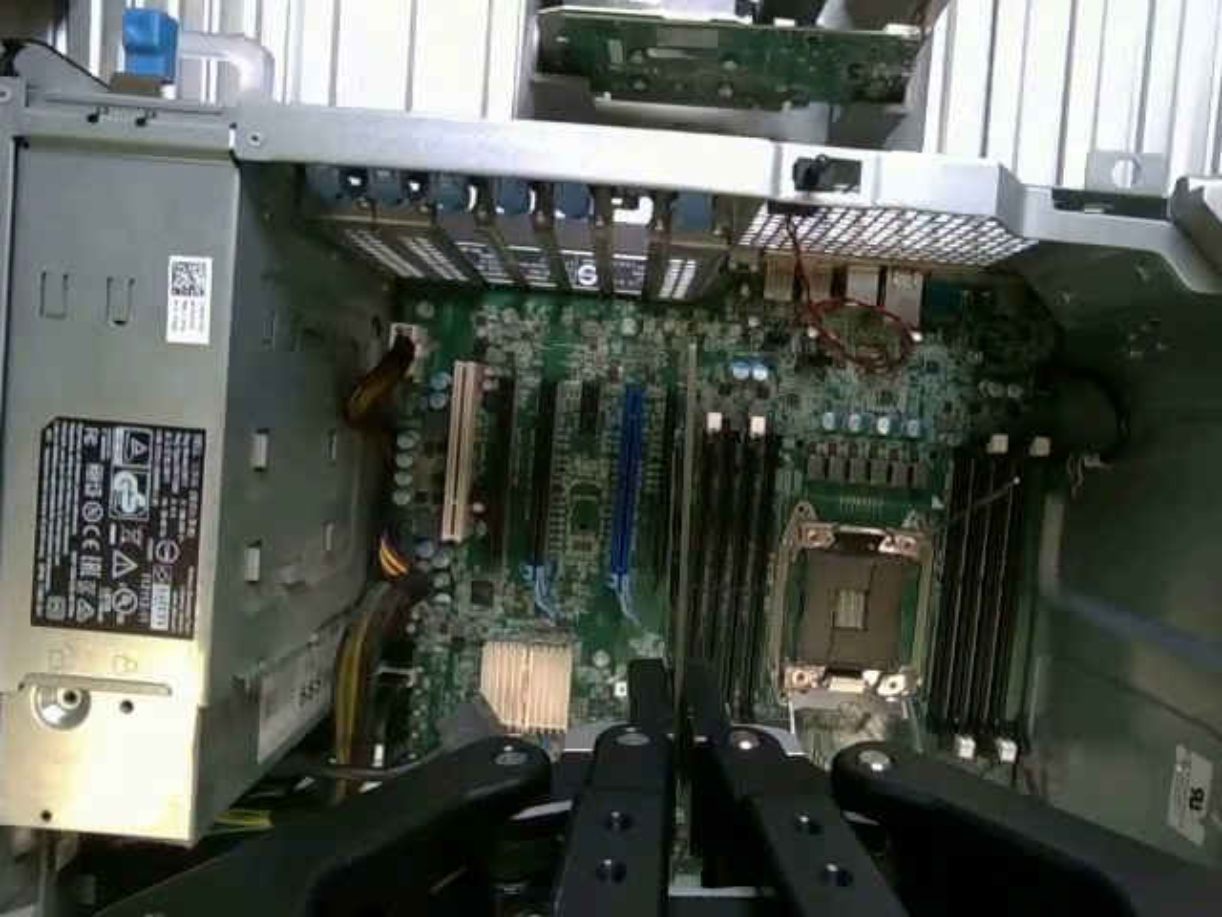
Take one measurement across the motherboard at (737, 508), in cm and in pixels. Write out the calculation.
Actual span: about 29.8 cm
Opposite edges: (388, 506), (991, 511)
Span in pixels = sqrt((991 - 388)^2 + (511 - 506)^2) = 603 px
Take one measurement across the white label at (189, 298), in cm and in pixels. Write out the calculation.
Actual span: about 2.5 cm
Opposite edges: (187, 342), (191, 258)
Span in pixels = sqrt((191 - 187)^2 + (342 - 258)^2) = 84 px
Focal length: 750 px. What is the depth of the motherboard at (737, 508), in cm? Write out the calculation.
Distance from the camera = focal length * actual span / span in pixels = 750 * 29.8 / 603 = 37.1 cm
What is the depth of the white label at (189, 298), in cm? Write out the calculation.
Distance from the camera = focal length * actual span / span in pixels = 750 * 2.5 / 84 = 22.3 cm
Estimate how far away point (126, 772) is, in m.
0.232
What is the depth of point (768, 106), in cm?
36.2
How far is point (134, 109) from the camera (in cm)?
22.0
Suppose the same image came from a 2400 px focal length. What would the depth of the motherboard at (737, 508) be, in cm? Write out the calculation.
Distance from the camera = focal length * actual span / span in pixels = 2400 * 29.8 / 603 = 118.6 cm
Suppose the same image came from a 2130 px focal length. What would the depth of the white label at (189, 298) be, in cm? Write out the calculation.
Distance from the camera = focal length * actual span / span in pixels = 2130 * 2.5 / 84 = 63.4 cm
